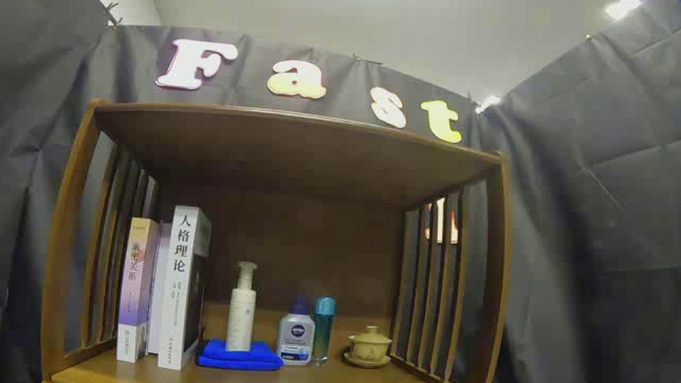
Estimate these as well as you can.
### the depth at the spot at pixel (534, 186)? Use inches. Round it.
~51 inches

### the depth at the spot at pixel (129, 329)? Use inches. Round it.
~15 inches

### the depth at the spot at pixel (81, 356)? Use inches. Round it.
~12 inches

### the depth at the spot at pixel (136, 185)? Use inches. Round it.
~21 inches

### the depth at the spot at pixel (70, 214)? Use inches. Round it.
~12 inches

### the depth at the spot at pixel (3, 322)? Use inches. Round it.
~20 inches

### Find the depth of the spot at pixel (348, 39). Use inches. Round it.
~63 inches

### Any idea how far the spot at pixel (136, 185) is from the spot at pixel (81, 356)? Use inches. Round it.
~14 inches

